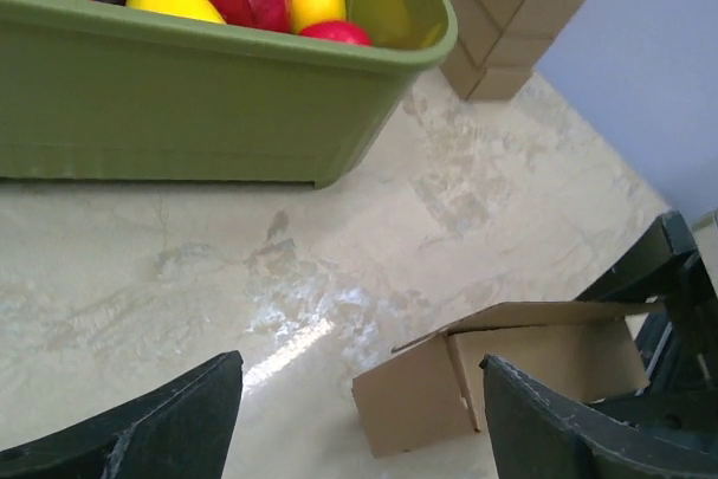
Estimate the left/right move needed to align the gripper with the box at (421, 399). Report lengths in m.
Right by 0.027 meters

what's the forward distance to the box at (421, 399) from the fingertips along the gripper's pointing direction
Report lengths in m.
0.038 meters

